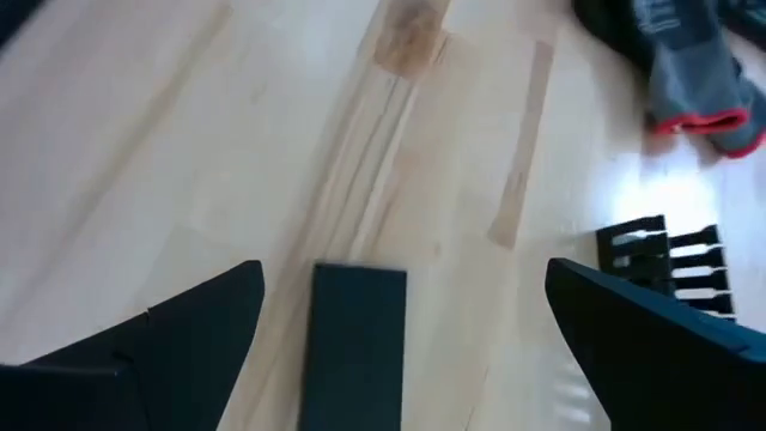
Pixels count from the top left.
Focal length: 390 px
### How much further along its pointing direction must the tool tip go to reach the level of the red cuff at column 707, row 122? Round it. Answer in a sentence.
Depth-wise, along the approach, the red cuff at column 707, row 122 lies in front of the fingers by 8 in.

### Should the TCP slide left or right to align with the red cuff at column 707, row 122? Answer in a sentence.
To grasp the red cuff at column 707, row 122, the jaws have to slide right.

